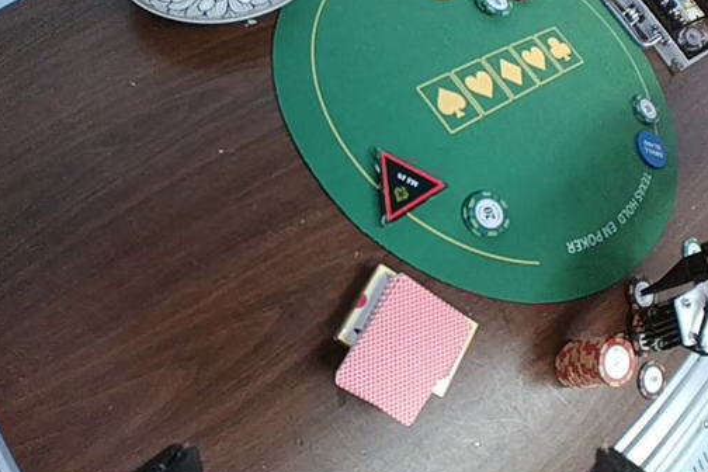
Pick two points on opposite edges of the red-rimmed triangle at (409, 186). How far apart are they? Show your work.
True size ≈ 5.5 cm
Opposite edges: (380, 188), (444, 185)
Size in the image = √((444 - 380)² + (188 - 185)²) = 64 px
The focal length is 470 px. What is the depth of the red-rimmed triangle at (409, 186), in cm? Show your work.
Distance = focal length × true size / size in the image = 470 × 5.5 / 64 = 40.4 cm
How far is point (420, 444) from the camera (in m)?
0.343
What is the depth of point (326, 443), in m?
0.327
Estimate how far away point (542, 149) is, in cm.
44.9
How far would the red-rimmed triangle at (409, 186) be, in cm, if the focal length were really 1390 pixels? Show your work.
Distance = focal length × true size / size in the image = 1390 × 5.5 / 64 = 119.5 cm
